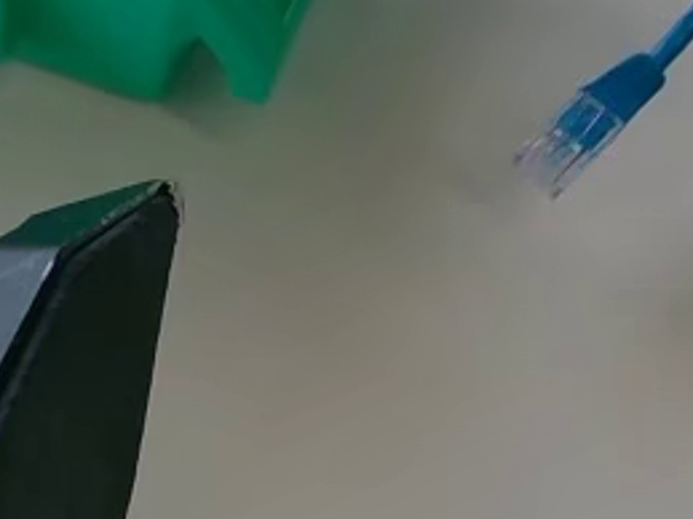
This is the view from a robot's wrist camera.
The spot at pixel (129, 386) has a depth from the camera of 92 millimeters.
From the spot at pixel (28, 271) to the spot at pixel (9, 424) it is 13 millimeters.
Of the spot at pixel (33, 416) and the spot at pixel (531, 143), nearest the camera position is the spot at pixel (33, 416).
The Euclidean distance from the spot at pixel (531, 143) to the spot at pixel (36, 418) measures 169 millimeters.
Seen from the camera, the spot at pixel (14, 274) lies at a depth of 78 millimeters.
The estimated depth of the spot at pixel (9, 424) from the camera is 69 millimeters.
